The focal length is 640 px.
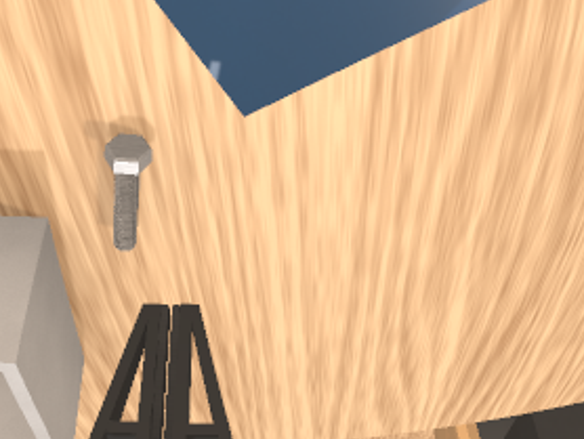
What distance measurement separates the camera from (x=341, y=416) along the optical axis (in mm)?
341

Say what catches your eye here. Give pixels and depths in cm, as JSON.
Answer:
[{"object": "bolt", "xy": [127, 166], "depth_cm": 17.9}]

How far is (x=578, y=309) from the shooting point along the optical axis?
0.286 m

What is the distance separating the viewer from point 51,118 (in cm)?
17.8

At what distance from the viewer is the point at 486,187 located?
21.7cm

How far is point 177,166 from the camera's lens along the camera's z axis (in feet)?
0.647

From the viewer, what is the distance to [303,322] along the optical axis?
0.267 metres

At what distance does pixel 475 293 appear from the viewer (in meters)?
0.264
